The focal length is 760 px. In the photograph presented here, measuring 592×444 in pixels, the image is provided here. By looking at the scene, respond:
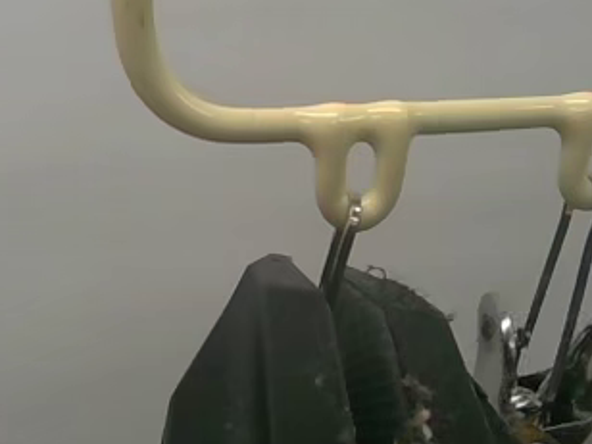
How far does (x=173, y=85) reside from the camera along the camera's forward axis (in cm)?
11.0

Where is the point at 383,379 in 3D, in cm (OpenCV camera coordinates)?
(0.9, 1.5, 7.3)

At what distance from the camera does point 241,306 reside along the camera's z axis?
8.3 cm

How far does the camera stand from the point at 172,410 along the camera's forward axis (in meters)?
0.074

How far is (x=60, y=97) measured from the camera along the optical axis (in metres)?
0.645

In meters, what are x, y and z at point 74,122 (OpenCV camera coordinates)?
(-0.195, -0.087, 0.657)

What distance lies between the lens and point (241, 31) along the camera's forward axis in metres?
0.638

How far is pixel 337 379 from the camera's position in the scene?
0.071 meters

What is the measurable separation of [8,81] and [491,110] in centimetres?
57.7

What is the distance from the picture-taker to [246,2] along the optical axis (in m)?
0.630

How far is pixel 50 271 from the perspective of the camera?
0.711m

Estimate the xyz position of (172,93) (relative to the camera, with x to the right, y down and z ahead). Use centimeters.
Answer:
(-1.8, -1.9, 11.1)

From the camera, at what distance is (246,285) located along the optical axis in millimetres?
86
